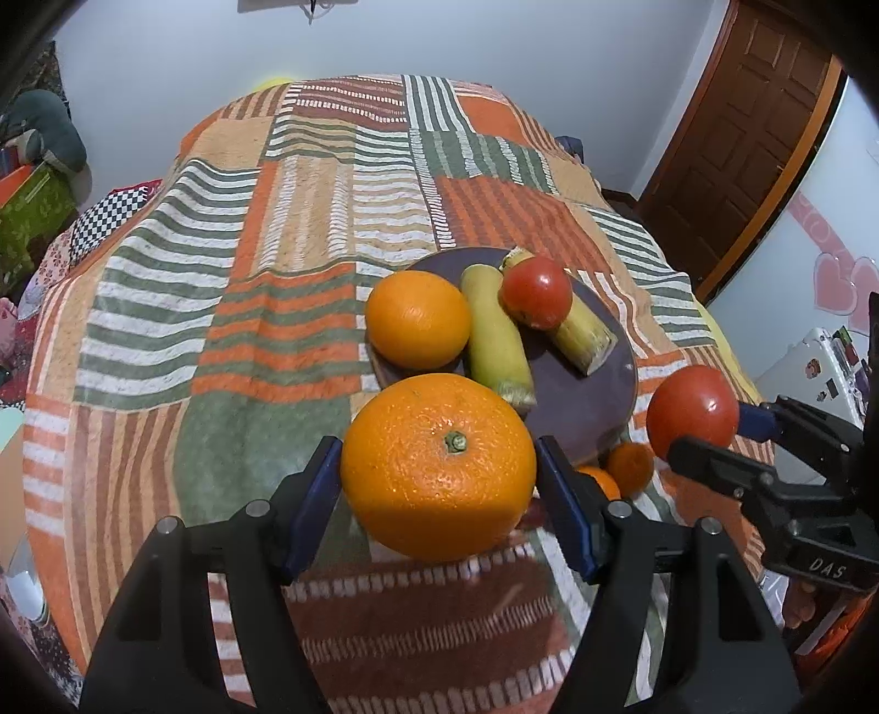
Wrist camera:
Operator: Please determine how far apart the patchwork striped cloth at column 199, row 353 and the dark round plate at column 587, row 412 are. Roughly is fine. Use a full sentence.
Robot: The distance from the patchwork striped cloth at column 199, row 353 to the dark round plate at column 587, row 412 is 27 centimeters.
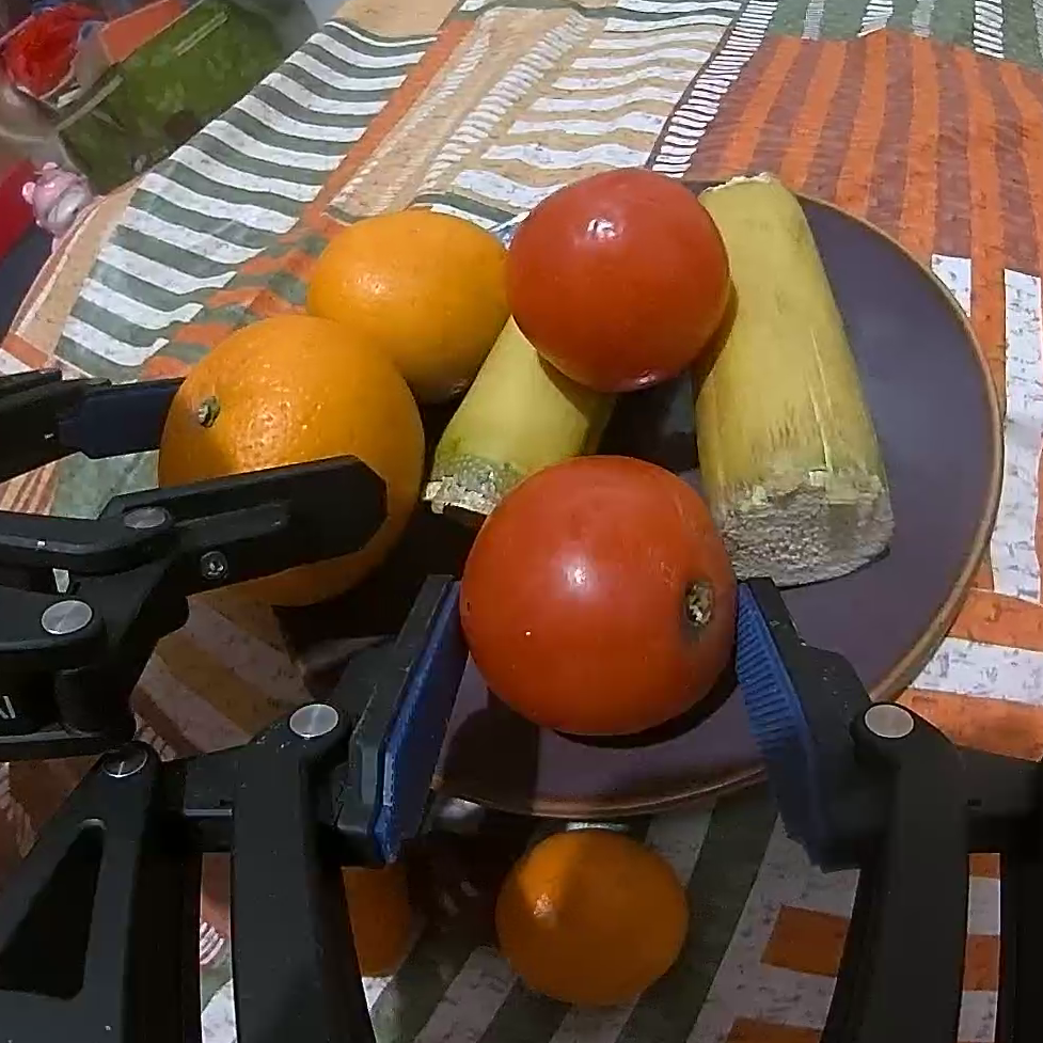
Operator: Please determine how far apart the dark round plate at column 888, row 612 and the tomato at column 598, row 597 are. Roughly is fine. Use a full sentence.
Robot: The distance from the dark round plate at column 888, row 612 to the tomato at column 598, row 597 is 6 centimeters.
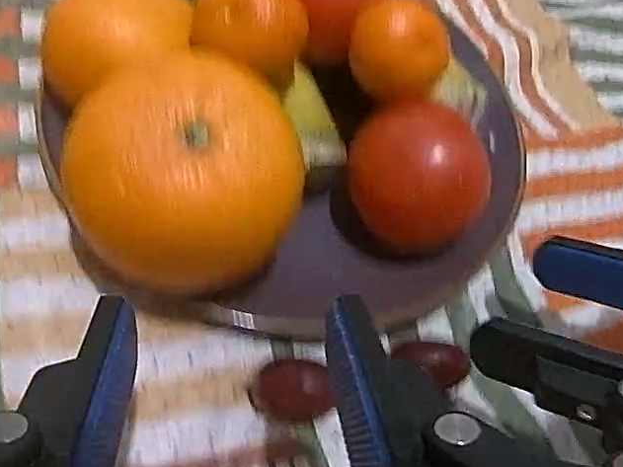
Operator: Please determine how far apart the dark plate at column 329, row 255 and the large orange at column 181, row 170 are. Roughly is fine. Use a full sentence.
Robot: The distance from the dark plate at column 329, row 255 to the large orange at column 181, row 170 is 8 centimeters.
